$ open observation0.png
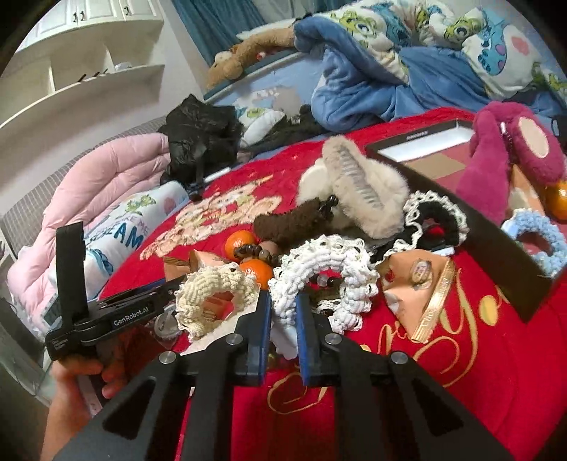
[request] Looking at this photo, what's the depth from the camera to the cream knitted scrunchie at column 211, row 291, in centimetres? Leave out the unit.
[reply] 13.4
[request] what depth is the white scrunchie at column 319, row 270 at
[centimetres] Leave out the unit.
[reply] 11.9
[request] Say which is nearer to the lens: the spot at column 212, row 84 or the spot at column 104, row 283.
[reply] spot at column 104, row 283
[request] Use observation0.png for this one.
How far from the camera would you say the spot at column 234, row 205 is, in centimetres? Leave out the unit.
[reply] 44.8
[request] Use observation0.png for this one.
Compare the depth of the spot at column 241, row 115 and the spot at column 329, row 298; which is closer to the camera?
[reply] spot at column 329, row 298
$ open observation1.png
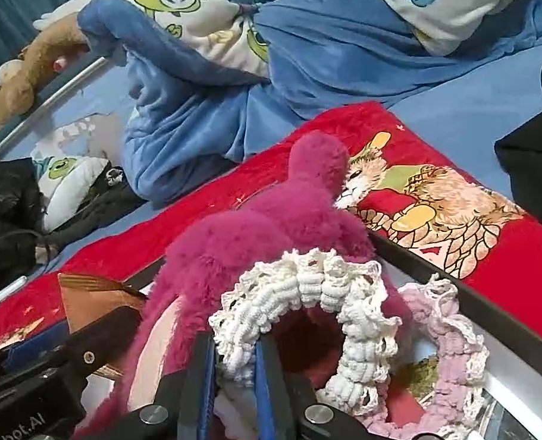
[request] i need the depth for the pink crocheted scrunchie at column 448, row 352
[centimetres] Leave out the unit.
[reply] 10.9
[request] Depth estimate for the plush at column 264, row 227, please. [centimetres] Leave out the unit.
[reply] 14.4
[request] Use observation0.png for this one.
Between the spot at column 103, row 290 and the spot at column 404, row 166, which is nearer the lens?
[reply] spot at column 404, row 166
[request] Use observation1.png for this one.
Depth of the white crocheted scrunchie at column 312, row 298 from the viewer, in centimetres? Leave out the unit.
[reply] 11.5
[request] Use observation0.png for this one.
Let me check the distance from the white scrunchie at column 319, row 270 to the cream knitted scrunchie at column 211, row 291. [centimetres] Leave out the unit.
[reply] 7.0
